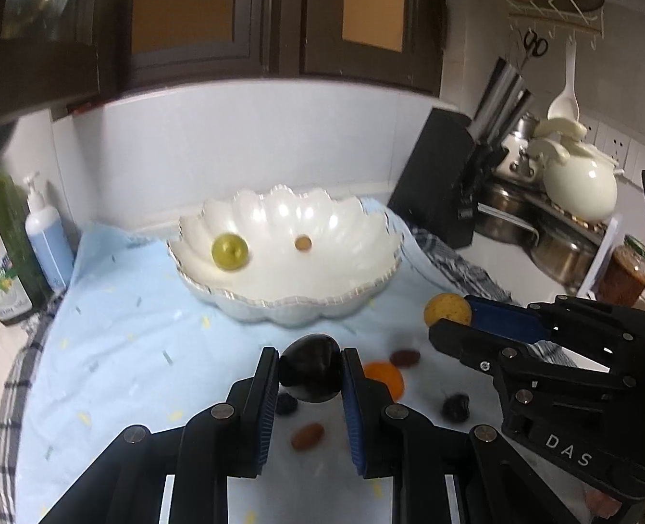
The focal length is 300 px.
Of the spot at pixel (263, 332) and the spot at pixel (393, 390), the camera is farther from the spot at pixel (263, 332).
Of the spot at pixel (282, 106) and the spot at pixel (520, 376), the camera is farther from the spot at pixel (282, 106).
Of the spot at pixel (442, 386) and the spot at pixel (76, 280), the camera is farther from the spot at pixel (76, 280).
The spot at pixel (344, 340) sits 0.294 m from the camera.
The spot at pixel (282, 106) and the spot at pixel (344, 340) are 0.357 m apart.
